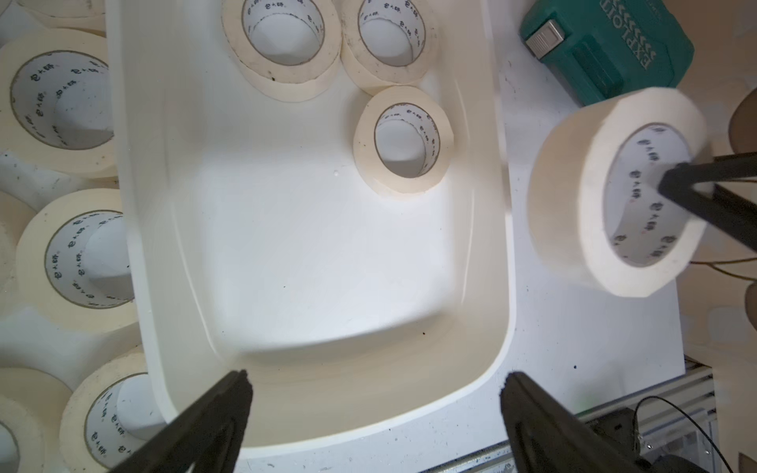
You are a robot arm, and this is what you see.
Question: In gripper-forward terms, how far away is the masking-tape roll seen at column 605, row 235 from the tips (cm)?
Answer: About 7.4 centimeters along the axis.

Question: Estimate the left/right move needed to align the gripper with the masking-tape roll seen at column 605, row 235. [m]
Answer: Looks like 0.133 meters to the right.

